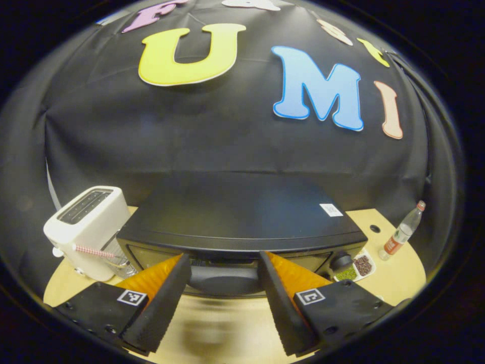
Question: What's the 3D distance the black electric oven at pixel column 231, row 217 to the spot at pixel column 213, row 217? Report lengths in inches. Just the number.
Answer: 1.0

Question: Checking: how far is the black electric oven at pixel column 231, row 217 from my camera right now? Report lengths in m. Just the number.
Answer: 0.211

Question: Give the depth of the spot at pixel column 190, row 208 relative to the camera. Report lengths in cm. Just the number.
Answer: 22.3

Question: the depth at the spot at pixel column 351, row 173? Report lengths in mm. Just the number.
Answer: 523

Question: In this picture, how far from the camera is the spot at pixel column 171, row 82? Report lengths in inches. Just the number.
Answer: 12.8

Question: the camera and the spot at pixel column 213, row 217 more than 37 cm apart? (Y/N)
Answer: N

